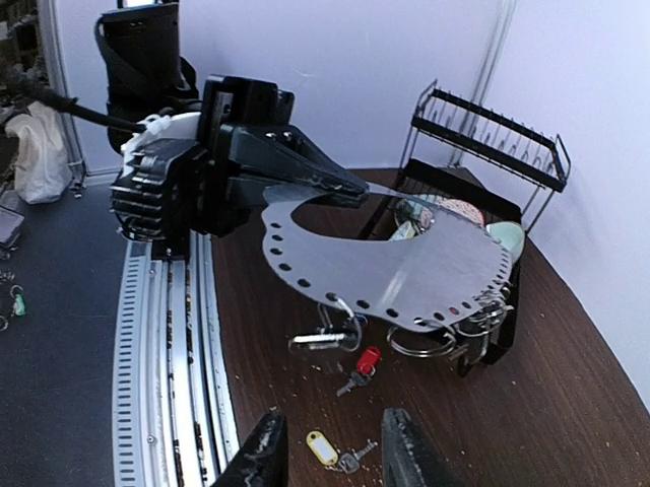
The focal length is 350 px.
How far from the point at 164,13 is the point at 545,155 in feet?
2.355

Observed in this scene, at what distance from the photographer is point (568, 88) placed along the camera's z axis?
22.49 inches

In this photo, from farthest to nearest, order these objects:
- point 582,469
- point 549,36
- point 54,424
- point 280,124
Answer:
point 549,36 > point 582,469 > point 54,424 > point 280,124

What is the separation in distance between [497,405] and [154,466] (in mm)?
467

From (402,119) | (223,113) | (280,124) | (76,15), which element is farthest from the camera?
(402,119)

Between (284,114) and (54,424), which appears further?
(54,424)

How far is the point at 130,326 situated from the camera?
437 mm

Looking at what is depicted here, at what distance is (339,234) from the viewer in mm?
642

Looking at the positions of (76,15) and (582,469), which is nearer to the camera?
(582,469)

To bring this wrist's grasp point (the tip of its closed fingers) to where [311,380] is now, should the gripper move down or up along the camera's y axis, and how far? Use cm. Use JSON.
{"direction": "down", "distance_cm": 13.1}

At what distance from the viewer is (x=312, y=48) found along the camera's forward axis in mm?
657

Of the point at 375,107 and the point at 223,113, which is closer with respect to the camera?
the point at 223,113

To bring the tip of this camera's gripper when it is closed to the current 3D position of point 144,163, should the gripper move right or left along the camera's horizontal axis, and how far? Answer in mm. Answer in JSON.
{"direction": "left", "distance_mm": 73}

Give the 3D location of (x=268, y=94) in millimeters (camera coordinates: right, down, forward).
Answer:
(-39, -94, 206)

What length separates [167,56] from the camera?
0.192m

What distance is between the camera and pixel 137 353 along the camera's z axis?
0.410 m

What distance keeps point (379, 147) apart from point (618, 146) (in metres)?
0.588

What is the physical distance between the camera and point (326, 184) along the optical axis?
0.616 feet

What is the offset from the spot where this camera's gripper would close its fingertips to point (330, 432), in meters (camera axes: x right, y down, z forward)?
(0.000, 0.183, 0.290)

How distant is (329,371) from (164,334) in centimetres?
24.0

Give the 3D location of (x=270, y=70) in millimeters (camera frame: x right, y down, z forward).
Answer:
(-125, -363, 668)

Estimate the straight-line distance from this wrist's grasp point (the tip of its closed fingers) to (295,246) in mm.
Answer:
63

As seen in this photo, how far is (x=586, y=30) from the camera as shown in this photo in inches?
19.03

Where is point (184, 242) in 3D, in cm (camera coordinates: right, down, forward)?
(-25.3, 0.4, 56.7)

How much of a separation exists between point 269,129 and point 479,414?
0.456m

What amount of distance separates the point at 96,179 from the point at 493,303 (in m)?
0.823

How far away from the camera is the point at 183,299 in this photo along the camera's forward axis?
0.491 m
